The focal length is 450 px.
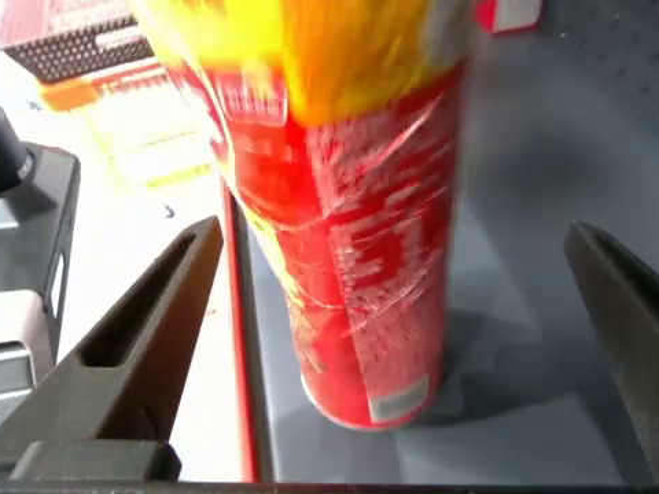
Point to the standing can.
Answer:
(367, 275)

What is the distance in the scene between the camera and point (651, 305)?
8.5 cm

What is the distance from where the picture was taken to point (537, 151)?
0.997 ft

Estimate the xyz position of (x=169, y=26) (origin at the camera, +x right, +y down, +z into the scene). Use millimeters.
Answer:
(-24, -34, 70)

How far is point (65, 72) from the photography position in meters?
0.73

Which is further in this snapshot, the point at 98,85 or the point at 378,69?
the point at 98,85

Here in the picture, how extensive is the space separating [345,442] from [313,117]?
0.539 feet

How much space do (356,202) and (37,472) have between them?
2.56 inches

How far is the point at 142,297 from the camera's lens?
0.308 feet

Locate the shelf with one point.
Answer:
[573, 439]

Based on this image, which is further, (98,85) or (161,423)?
(98,85)

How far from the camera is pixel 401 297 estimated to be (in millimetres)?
119

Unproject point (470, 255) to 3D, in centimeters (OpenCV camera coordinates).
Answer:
(8.1, 0.5, 25.5)

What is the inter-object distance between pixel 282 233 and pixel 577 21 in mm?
382

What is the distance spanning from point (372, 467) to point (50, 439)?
0.15 metres

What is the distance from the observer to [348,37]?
0.07 meters

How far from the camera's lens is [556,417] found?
19.4 centimetres

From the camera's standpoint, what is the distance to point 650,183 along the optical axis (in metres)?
0.27
